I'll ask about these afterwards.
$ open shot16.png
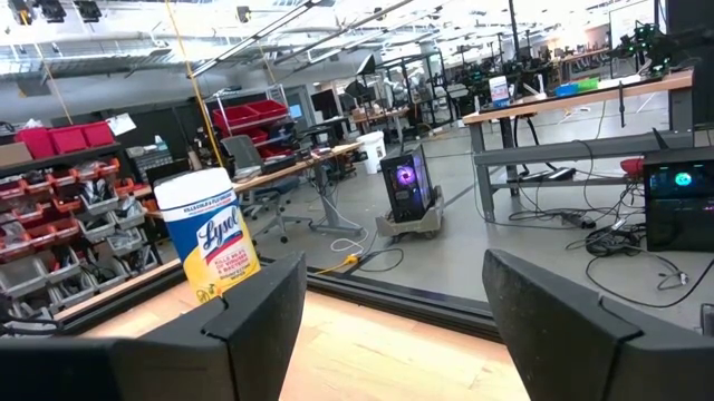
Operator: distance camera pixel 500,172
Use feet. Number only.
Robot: 9.1
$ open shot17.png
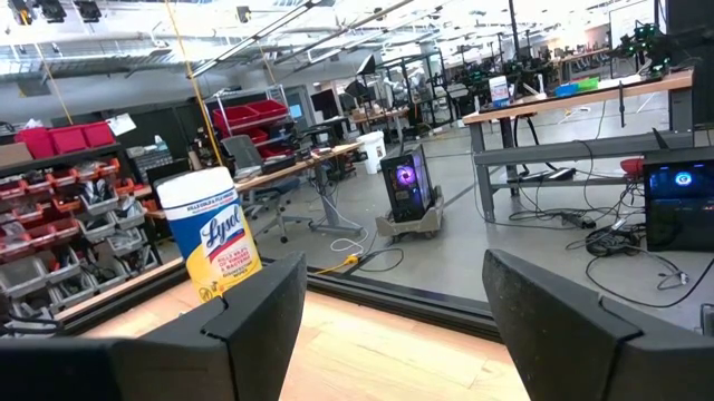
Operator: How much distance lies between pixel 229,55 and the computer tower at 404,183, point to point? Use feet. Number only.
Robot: 11.1
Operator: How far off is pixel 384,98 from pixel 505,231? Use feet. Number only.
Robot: 9.2
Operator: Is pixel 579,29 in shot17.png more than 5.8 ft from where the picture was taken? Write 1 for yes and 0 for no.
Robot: 1
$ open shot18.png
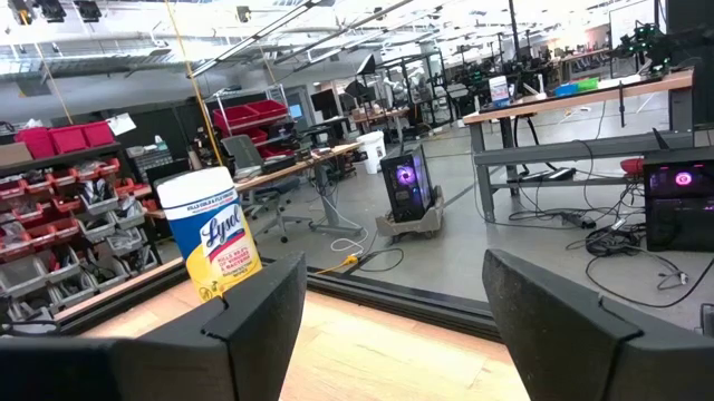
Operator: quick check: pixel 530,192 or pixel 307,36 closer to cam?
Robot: pixel 530,192
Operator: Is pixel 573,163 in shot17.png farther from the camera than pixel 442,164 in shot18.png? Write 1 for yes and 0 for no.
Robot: 0
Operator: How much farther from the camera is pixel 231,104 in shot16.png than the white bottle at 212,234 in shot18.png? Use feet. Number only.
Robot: 13.9
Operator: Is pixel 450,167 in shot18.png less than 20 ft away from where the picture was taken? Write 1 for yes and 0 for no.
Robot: 1
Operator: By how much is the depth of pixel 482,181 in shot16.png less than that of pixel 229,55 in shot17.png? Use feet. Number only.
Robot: 6.8
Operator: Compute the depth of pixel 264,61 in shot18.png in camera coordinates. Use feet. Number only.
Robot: 15.4
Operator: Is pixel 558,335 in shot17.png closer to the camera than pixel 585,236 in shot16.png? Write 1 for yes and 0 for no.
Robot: 1
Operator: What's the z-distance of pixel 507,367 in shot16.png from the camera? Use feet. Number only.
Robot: 1.0
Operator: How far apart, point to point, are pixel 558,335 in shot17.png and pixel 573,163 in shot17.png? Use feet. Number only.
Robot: 9.9
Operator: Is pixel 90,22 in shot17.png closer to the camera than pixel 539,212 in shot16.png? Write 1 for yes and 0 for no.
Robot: 0
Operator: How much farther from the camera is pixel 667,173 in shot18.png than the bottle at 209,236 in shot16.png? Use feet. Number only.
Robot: 4.1
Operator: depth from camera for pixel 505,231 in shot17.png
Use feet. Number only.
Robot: 7.9
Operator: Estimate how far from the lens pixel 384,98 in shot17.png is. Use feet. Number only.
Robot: 15.4
